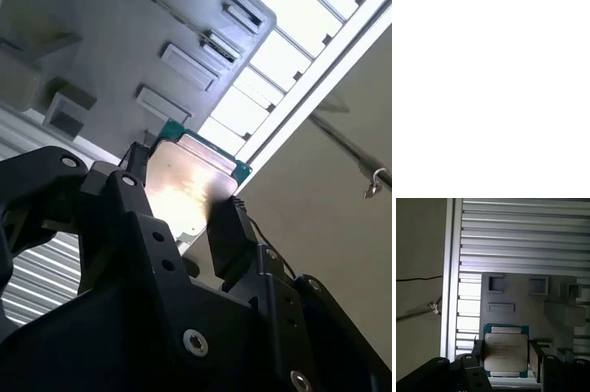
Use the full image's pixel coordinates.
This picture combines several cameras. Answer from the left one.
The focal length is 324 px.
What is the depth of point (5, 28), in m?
0.300
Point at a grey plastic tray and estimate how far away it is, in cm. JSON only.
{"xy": [118, 56], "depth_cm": 31.2}
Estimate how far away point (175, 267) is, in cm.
7.9
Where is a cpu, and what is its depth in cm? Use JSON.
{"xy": [191, 175], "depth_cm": 14.2}
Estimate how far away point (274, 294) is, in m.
0.090
